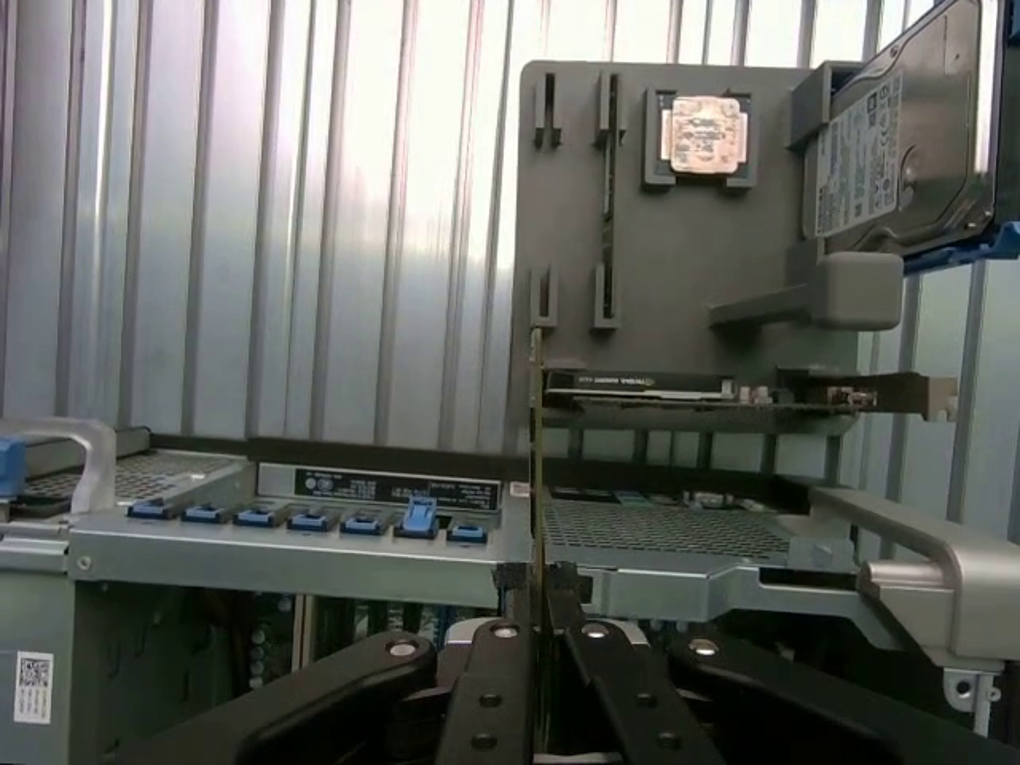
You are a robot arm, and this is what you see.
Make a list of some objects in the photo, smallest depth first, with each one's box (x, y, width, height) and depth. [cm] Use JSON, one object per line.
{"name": "gray metal server chassis", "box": [0, 461, 1020, 251], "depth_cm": 21.8}
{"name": "silver hard drive", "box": [803, 0, 201, 255], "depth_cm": 27.1}
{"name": "copper-colored CPU processor", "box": [669, 96, 78, 79], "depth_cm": 35.6}
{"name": "gray plastic mounting panel", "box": [507, 62, 349, 387], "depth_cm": 37.0}

